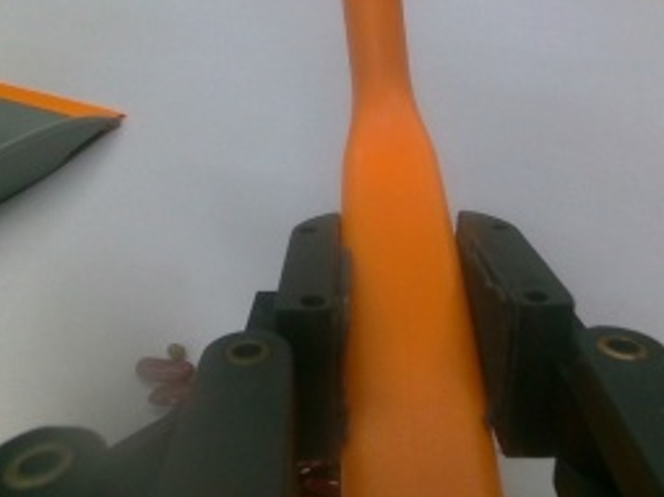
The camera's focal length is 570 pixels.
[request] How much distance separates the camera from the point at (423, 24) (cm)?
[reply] Approximately 30.7 centimeters
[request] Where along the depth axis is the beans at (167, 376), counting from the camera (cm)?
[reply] Approximately 16.7 centimeters
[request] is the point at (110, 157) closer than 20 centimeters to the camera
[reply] No
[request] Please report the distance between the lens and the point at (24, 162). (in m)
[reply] Approximately 0.218 meters
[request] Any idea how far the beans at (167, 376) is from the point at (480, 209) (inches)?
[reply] Approximately 4.8 inches
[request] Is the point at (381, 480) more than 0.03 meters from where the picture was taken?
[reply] Yes
